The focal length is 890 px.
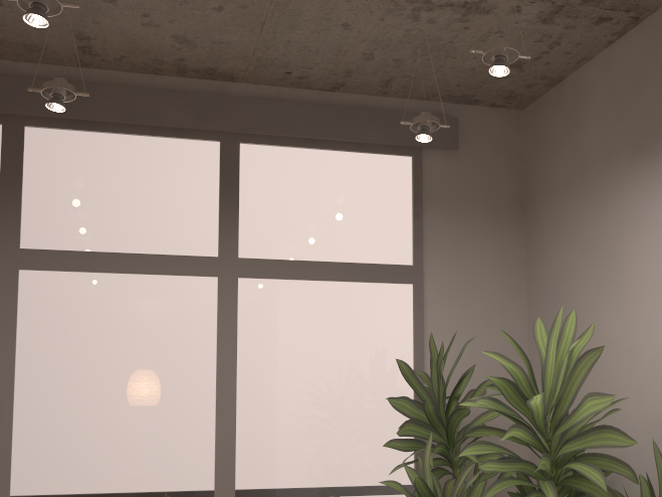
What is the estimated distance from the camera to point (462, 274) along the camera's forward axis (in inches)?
186

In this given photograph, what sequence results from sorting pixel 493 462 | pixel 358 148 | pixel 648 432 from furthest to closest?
pixel 358 148
pixel 648 432
pixel 493 462

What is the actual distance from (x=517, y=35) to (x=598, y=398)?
185cm

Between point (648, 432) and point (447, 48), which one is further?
point (447, 48)

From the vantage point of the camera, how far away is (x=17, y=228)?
425cm

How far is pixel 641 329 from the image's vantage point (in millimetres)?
3689

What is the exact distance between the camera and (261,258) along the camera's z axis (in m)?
4.50

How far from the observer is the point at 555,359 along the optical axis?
9.85ft

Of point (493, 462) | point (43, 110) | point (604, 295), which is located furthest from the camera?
point (43, 110)

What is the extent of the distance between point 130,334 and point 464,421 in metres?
1.76

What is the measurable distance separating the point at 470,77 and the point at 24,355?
2546 mm

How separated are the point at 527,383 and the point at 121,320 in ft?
6.99

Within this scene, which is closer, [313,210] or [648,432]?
[648,432]

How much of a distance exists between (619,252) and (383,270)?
1248mm

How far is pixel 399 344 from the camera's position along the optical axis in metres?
4.58

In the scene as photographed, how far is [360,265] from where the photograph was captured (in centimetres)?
460

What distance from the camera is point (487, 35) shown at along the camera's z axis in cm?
401

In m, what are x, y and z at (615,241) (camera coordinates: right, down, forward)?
(1.28, -0.03, 3.94)

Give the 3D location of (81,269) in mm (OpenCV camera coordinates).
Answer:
(-1181, 102, 4284)

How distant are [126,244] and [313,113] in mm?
1166

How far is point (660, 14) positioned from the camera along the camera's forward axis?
12.1ft

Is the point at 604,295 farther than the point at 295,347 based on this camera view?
No

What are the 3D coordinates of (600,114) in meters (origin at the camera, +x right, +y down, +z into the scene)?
(1.26, -0.63, 4.14)
